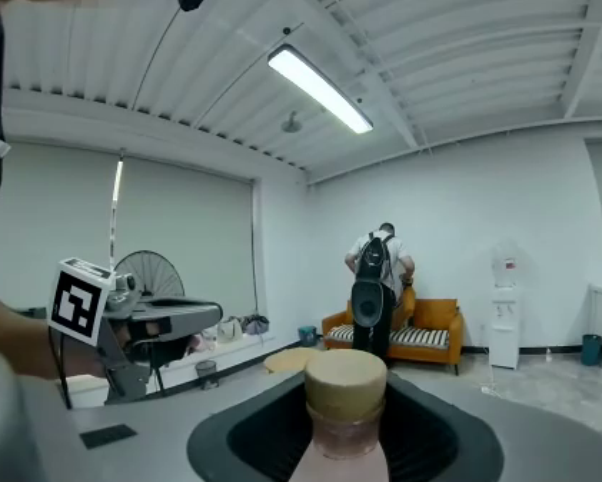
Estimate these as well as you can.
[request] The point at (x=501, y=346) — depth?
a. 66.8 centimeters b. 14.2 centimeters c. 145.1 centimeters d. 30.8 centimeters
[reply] c
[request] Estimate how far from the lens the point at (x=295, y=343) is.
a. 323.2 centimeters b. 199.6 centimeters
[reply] a
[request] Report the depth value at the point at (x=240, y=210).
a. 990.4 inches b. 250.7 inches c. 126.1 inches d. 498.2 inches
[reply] c
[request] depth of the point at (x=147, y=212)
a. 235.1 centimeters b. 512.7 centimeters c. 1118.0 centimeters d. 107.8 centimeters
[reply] a
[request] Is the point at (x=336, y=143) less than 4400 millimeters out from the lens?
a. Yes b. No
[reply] a
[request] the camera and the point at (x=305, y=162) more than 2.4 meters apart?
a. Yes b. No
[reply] a
